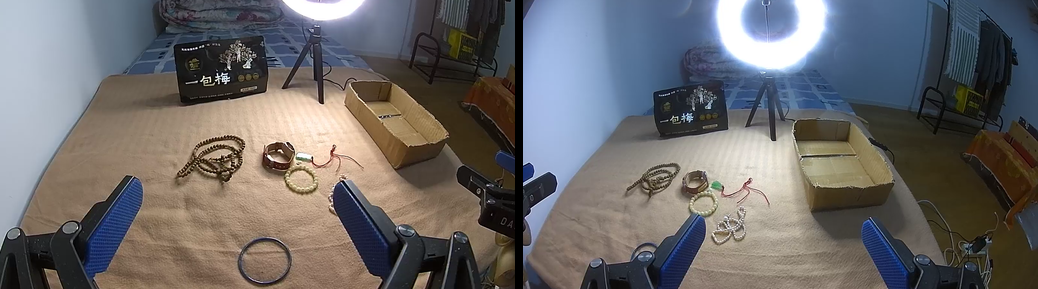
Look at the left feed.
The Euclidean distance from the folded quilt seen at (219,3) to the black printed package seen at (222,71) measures 31.3 inches.
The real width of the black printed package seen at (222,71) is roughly 6.0 inches.
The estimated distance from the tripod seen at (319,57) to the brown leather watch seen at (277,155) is 12.0 inches.
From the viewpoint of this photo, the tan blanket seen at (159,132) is 19.2 inches away.
